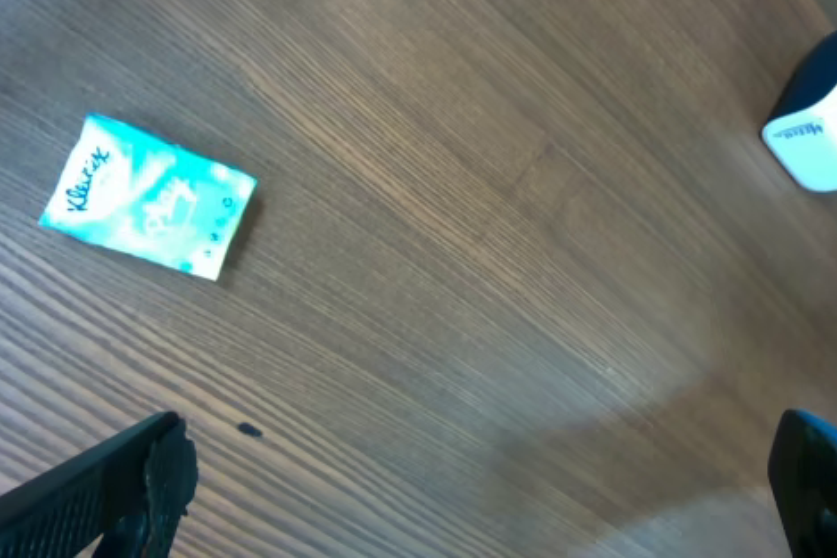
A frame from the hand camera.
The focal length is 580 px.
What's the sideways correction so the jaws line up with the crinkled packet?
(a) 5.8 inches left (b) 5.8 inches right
a
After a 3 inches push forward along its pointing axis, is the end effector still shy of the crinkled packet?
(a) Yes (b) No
a
